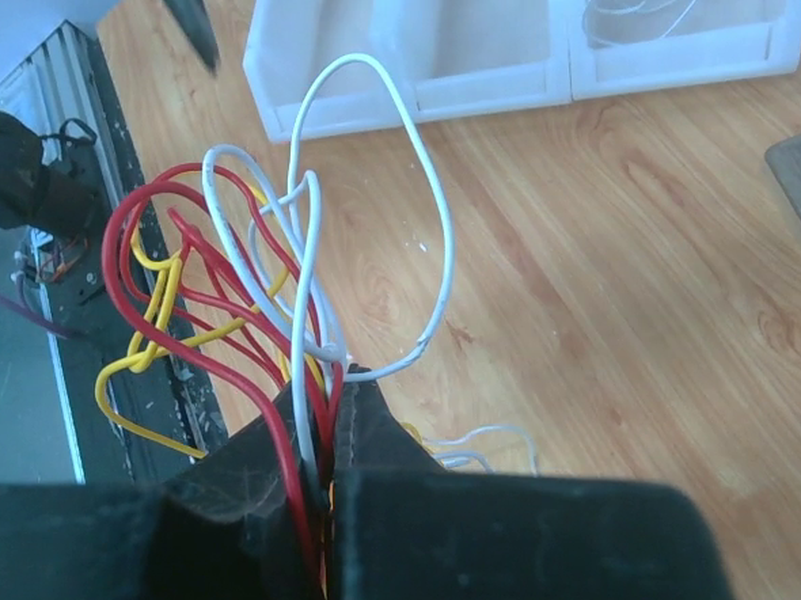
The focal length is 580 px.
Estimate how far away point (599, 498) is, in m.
0.03
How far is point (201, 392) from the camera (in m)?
0.51
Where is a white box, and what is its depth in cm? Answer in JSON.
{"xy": [482, 50], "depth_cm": 45.3}
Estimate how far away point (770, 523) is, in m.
0.30
